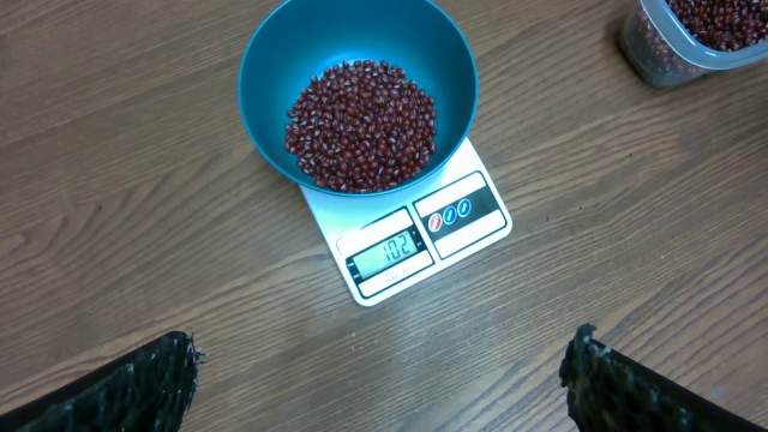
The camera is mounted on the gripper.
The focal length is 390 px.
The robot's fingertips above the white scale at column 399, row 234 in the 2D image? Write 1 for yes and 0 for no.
0

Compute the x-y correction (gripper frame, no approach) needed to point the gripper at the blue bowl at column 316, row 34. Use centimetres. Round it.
Left: 6 centimetres and up: 7 centimetres

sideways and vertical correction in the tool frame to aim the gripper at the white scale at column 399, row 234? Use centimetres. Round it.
Right: 1 centimetre, then down: 9 centimetres

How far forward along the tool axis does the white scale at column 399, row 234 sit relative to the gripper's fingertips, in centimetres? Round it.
22 centimetres

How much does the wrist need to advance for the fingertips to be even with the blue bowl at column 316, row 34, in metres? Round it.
0.28 metres

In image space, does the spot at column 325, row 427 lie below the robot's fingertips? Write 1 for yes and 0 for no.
1

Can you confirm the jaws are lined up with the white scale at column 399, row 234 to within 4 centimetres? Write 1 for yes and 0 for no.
0

